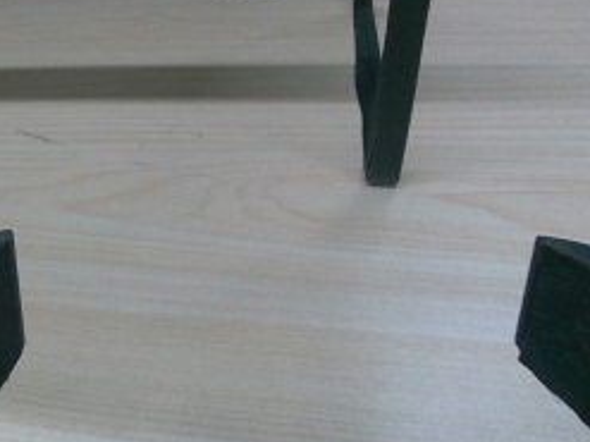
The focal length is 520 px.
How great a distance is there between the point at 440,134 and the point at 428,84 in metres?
0.061

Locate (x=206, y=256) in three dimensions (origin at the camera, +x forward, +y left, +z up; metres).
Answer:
(0.260, 0.045, -0.018)

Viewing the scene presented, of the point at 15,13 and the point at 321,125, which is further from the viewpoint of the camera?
the point at 15,13

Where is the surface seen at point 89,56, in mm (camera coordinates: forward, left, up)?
(422, 175, 141)

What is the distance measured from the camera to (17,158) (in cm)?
31.6

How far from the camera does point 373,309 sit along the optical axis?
24.1 centimetres

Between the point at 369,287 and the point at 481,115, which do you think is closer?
the point at 369,287

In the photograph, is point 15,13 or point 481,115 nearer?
point 481,115

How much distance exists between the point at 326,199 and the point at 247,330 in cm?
9.6

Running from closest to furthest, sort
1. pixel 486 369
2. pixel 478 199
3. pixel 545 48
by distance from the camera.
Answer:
pixel 486 369 → pixel 478 199 → pixel 545 48

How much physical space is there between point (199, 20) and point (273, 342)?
352 millimetres

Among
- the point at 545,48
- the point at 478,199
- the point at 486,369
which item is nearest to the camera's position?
the point at 486,369

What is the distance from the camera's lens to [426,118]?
35.5 cm

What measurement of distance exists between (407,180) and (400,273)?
0.071 meters

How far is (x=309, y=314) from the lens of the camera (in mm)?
238

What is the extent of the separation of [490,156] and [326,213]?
0.364 ft

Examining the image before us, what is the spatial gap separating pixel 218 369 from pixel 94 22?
0.392 metres

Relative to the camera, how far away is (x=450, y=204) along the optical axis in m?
0.293

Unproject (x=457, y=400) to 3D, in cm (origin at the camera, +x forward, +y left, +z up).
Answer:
(21.2, -6.2, -6.9)

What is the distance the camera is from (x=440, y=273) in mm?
258

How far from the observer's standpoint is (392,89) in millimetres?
269

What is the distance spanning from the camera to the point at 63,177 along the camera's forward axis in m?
0.303

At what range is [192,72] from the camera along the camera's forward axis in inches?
15.60
